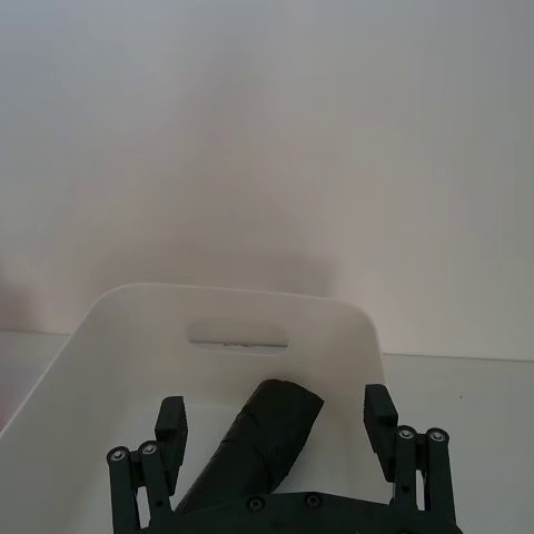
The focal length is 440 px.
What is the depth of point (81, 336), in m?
0.287
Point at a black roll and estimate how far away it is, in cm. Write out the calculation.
Position in the image: (258, 451)
Edge pixels: (222, 438), (282, 478)
Span in pixels = √((282 - 222)² + (478 - 438)²) = 72 px
Actual span ≈ 4.8 cm
Depth = focal length × actual span / span in pixels = 440 × 4.8 / 72 = 29.3 cm
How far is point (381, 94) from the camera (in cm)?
30.9
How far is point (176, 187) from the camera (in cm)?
35.6
